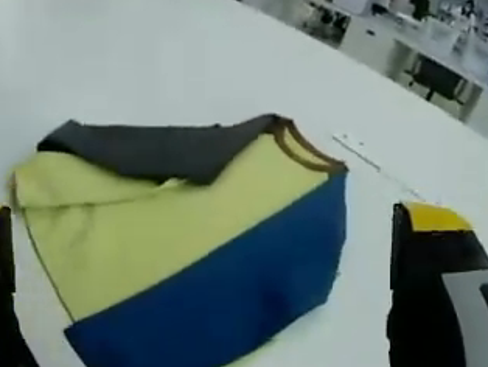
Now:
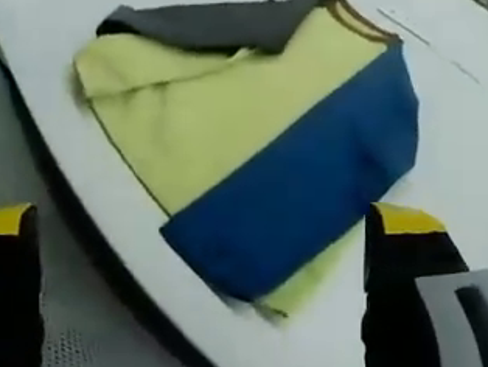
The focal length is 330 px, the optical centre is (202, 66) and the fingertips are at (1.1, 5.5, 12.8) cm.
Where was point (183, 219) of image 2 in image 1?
[86, 325]
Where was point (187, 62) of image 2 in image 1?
[117, 187]
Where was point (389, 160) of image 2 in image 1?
[296, 297]
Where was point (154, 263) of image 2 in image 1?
[55, 356]
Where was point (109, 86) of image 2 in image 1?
[41, 200]
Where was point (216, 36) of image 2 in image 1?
[149, 165]
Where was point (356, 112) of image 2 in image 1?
[275, 247]
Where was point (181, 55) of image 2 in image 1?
[113, 178]
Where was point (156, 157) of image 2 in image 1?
[72, 270]
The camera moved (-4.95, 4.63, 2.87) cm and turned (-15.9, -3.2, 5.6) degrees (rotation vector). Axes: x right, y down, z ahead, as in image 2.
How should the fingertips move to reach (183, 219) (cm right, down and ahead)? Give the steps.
Match in image 1: (86, 325)
Lens distortion: too large to triangulate
Estimated depth ~ 21.6 cm
Right of the camera ~ -1.3 cm
Down from the camera ~ 10.9 cm
From the fingertips = (right, down, depth) - fingertips = (-1.3, 10.9, 21.6) - (1.1, 5.5, 12.8) = (-2.4, 5.4, 8.8) cm
Would the fingertips close on that exact spot? no
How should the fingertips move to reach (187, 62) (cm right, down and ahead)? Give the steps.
Match in image 1: (117, 187)
Lens distortion: too large to triangulate
Estimated depth ~ 34.3 cm
Right of the camera = (x - centre x) * depth / focal length = (187 - 202) * 34.3 / 330 = -1.6 cm
Down from the camera = (y - centre y) * depth / focal length = (62 - 66) * 34.3 / 330 = -0.4 cm
From the fingertips = (right, down, depth) - fingertips = (-1.6, -0.4, 34.3) - (1.1, 5.5, 12.8) = (-2.7, -5.9, 21.5) cm
Would the fingertips close on that exact spot? no
